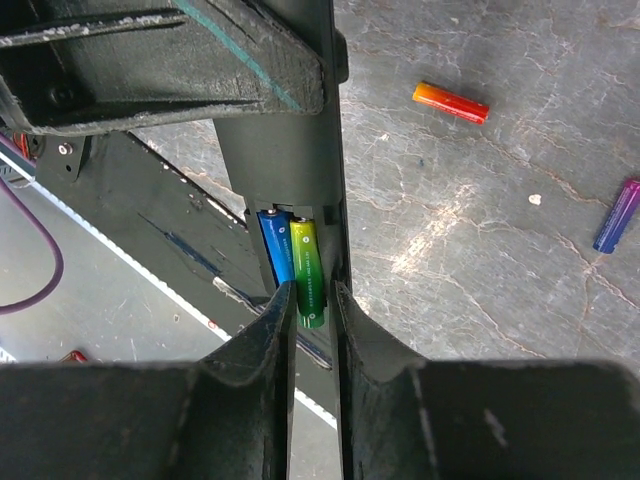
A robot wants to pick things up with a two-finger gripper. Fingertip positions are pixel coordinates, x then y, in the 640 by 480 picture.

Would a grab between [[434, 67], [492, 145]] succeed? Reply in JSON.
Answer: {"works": false, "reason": "slips"}

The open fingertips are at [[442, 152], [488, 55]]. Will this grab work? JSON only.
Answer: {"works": true}

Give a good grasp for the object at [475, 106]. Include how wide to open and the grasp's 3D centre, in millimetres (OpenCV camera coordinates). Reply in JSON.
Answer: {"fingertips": [[439, 129], [463, 73]], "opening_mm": 33, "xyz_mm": [77, -80, 224]}

